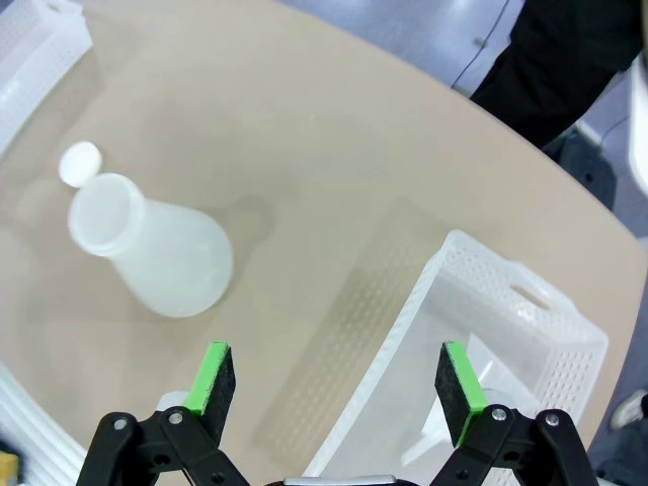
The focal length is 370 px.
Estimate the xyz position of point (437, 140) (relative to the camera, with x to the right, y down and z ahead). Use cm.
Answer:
(12.8, -12.5, 39.6)

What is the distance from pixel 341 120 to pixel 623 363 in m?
0.478

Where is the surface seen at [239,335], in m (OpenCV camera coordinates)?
(-0.082, 0.081, 0.335)

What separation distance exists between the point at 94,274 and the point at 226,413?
12.06 inches

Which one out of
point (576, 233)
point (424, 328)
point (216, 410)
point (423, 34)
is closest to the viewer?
point (216, 410)

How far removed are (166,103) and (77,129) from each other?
0.124 meters

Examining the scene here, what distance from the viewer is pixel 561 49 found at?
22.10 inches

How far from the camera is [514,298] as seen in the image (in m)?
0.337

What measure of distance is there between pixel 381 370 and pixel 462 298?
0.457 feet

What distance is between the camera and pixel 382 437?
0.323 metres

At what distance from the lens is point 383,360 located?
0.888 ft

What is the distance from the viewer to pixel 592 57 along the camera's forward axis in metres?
0.510

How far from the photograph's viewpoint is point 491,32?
4.990ft

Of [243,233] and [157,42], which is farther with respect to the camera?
[157,42]

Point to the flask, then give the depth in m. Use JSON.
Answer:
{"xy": [151, 252], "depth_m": 0.214}

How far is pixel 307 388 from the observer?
329 mm

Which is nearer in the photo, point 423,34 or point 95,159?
point 95,159

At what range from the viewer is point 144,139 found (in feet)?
1.206
